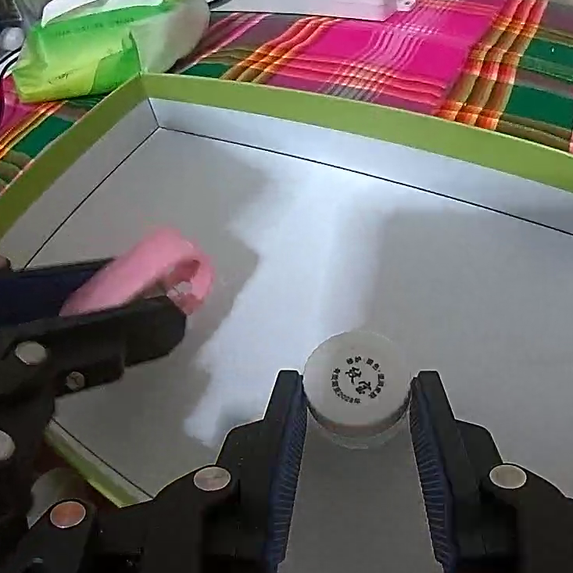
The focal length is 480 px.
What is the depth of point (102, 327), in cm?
10.8
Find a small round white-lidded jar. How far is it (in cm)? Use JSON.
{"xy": [357, 381], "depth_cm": 11.5}
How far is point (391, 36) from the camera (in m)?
0.29
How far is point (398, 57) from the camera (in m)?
0.27
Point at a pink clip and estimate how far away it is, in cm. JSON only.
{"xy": [166, 261], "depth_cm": 12.7}
